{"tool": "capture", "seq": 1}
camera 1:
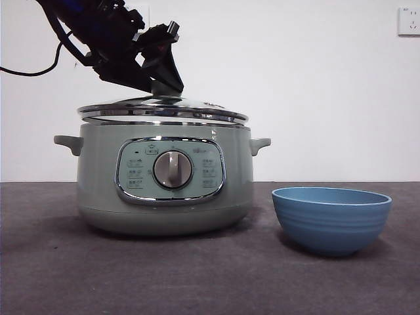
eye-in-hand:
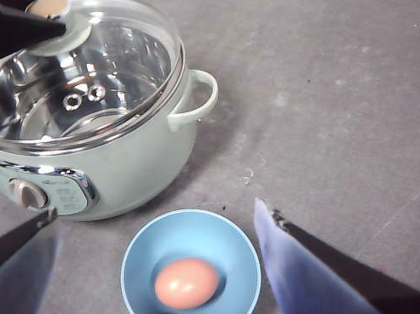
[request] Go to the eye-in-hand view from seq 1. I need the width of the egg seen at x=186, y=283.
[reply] 5.8 cm.
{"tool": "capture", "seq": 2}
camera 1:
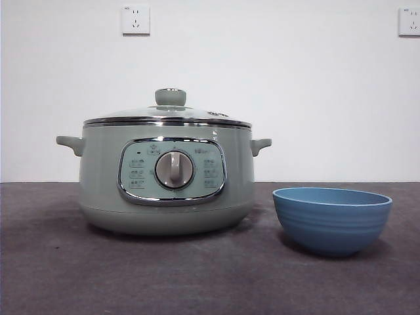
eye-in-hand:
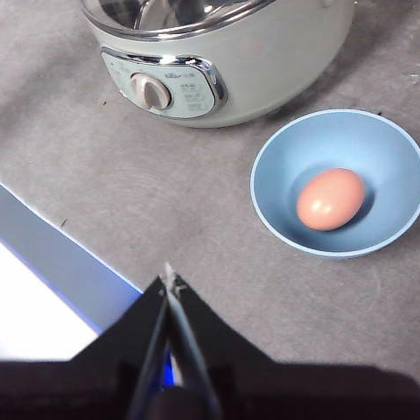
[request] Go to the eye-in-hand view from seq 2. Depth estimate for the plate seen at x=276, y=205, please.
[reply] 33.3 cm.
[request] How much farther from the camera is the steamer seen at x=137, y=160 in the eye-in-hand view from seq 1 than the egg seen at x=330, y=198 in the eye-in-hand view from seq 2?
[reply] 5.8 cm.
